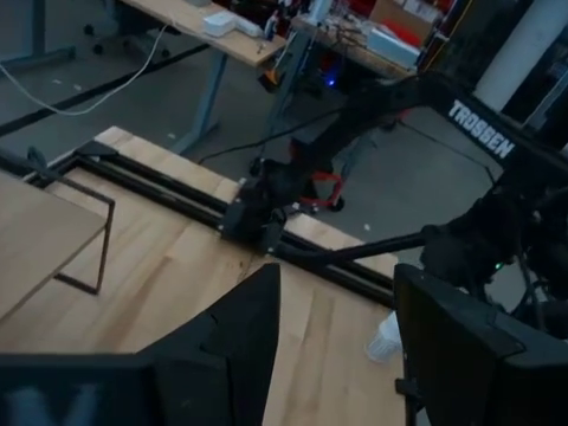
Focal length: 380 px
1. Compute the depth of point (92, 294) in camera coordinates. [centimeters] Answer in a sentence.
Point (92, 294) is at a depth of 58.1 centimeters.
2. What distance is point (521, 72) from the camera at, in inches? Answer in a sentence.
From where the picture was taken, point (521, 72) is about 195.3 inches away.
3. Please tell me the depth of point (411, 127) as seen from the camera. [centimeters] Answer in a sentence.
The z-distance from the camera to point (411, 127) is 500.5 centimeters.
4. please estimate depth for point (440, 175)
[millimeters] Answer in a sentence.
In this image, the depth of point (440, 175) is roughly 4048 millimeters.
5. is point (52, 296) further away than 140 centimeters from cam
no
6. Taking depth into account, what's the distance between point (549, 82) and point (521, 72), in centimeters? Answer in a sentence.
Point (549, 82) and point (521, 72) sit about 49.9 centimeters from each other.
